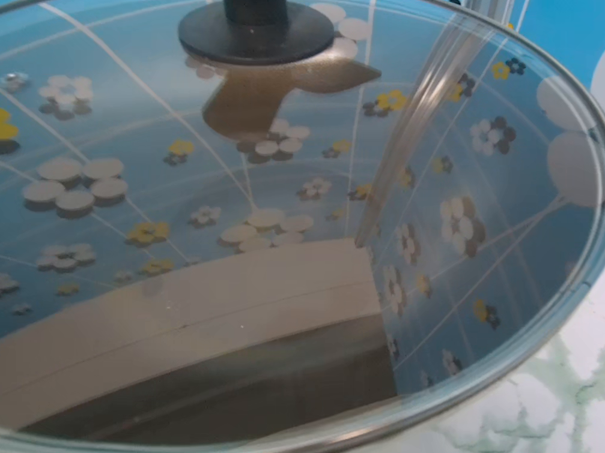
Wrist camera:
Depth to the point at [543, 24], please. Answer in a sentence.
The depth is 37.1cm.

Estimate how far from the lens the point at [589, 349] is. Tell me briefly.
Close to 19.4cm.

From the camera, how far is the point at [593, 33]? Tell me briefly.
Depth: 31.6cm.

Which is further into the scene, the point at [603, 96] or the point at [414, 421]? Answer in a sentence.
The point at [603, 96] lies farther out.

